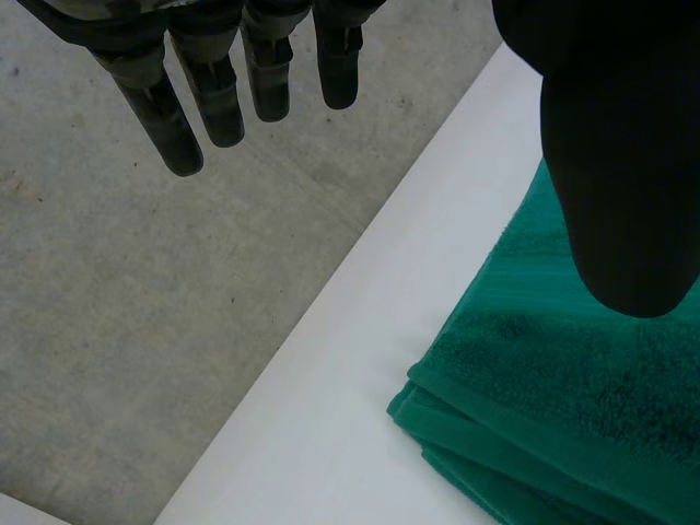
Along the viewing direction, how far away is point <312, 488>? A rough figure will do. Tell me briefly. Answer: 32 cm from the camera.
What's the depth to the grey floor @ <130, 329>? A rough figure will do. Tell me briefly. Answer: It's about 59 cm away.
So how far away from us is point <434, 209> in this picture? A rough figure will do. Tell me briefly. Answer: The depth is 49 cm.
